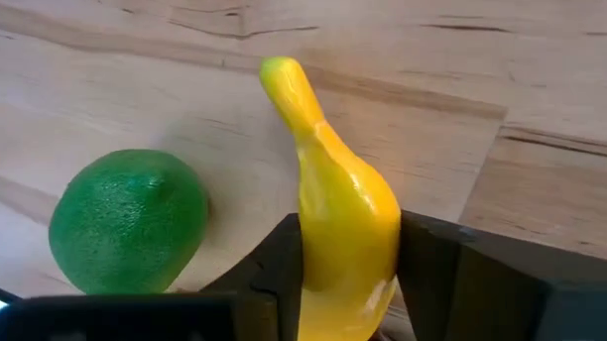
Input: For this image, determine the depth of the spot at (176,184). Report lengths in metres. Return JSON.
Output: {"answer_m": 0.109}
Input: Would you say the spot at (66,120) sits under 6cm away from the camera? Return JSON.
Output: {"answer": false}
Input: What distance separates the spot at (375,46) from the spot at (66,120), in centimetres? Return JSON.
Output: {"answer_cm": 12.9}
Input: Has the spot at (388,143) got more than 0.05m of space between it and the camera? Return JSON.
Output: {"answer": true}
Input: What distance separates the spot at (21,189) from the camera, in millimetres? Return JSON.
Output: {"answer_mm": 172}
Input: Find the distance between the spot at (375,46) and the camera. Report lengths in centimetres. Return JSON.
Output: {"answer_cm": 8.3}
